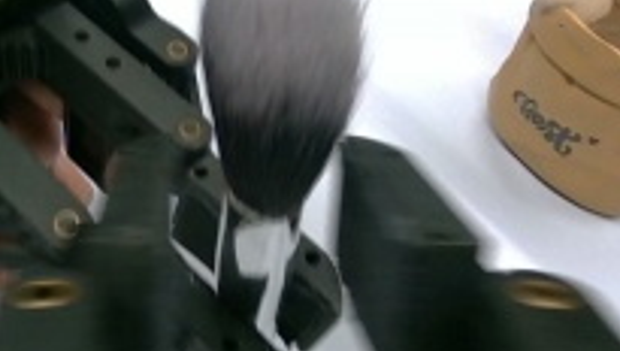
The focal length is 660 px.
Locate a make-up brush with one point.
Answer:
[279, 71]

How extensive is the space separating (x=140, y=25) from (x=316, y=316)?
0.08 metres

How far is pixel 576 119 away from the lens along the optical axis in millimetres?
256

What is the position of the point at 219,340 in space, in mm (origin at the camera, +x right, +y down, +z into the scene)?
(-18, 32, 127)

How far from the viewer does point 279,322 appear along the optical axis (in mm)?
136

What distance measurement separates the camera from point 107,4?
0.15 m

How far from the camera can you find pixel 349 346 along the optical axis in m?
0.24

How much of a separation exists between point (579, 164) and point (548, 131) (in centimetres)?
1.6

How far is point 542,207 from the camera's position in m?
0.28

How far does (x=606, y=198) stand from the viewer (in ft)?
0.89

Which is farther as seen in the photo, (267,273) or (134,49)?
(134,49)

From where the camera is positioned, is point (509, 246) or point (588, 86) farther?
point (509, 246)

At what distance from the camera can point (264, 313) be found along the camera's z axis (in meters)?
0.13

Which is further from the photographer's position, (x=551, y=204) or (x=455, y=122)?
(x=455, y=122)

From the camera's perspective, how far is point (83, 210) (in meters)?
0.12

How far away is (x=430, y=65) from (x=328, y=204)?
10.2 cm

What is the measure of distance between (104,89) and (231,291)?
57 mm

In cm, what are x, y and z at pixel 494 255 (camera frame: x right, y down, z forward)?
(6.9, 3.1, 26.9)
